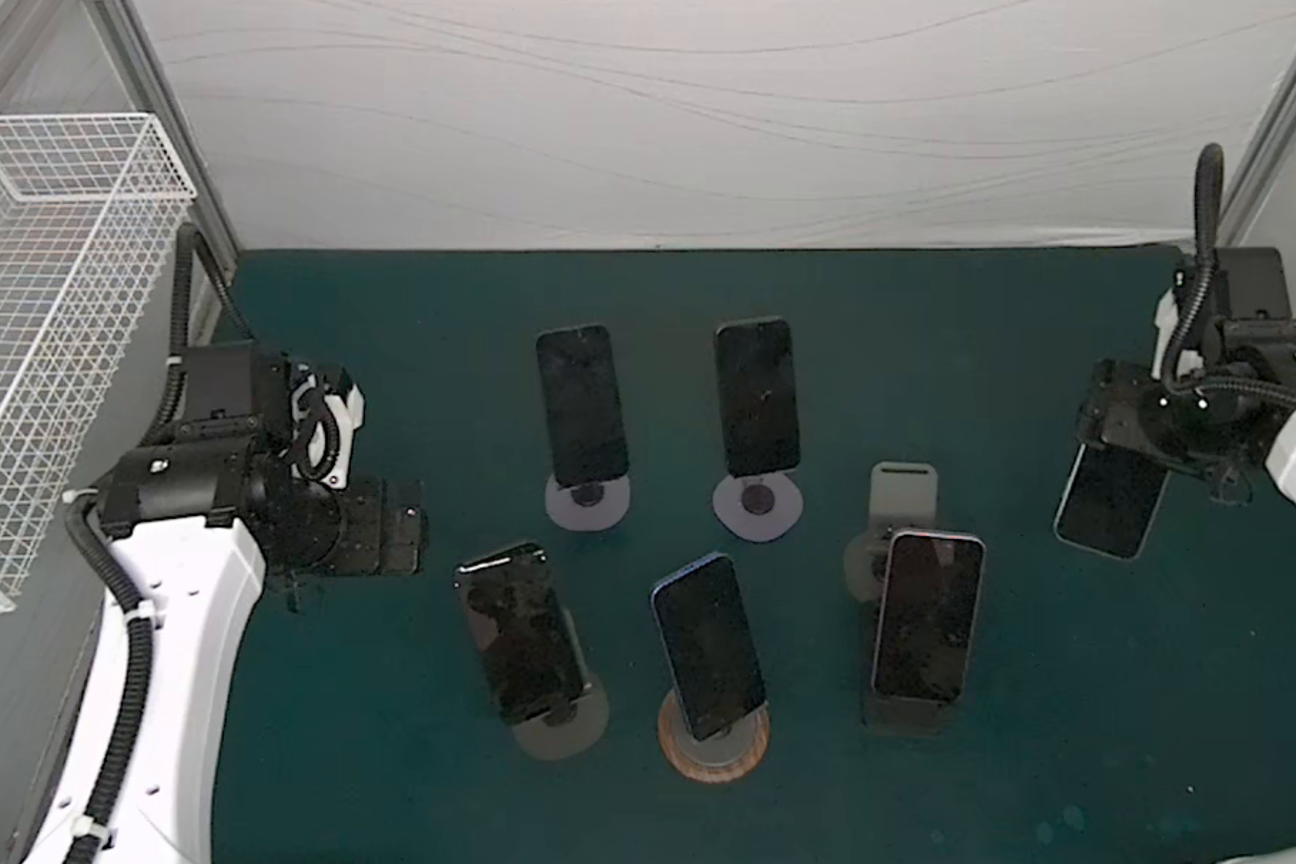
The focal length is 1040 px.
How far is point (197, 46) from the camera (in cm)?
105.5
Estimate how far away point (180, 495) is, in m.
0.528
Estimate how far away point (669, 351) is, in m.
0.954
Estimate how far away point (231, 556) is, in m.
0.513
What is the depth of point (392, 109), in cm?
111.3
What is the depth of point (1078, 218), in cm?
127.9
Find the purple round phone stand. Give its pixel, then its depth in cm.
(757, 508), 102.3 cm
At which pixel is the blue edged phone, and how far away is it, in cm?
(702, 622), 79.1 cm
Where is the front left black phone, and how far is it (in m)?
(545, 659), 0.850 m
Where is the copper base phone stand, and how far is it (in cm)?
(730, 752), 86.3 cm
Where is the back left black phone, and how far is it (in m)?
(583, 412), 0.960 m
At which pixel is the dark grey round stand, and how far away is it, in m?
(571, 730), 0.879 m
